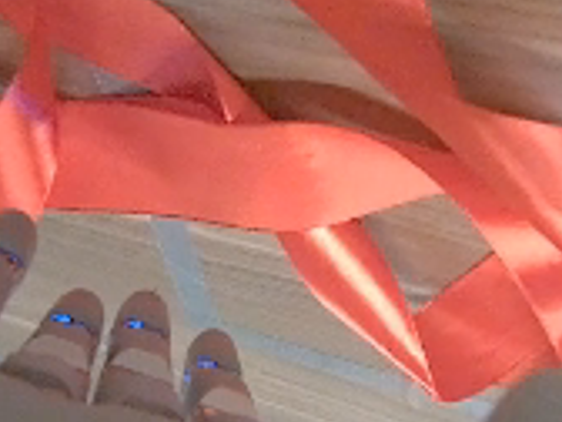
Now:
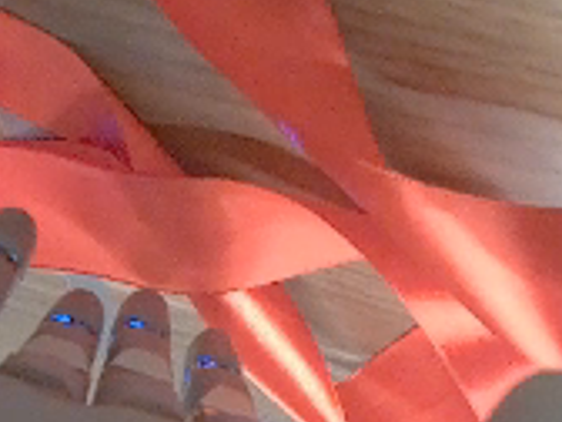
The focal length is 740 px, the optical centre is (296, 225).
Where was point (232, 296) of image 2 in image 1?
[315, 232]
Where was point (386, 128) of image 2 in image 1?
[463, 70]
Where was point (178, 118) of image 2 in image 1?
[268, 70]
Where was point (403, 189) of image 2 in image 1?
[478, 125]
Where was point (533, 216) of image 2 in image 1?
out of view
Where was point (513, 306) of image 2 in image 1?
out of view
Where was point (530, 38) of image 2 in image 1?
out of view
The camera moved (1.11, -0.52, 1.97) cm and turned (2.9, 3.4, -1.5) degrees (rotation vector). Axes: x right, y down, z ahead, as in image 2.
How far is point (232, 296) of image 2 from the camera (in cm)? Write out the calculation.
In image 1: (315, 232)
Lens distortion: small, but non-square pixels can throw off triangulation
Estimated depth ≈ 21.5 cm
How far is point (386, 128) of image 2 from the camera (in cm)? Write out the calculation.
In image 1: (463, 70)
Lens distortion: small, but non-square pixels can throw off triangulation
Estimated depth ≈ 18.6 cm
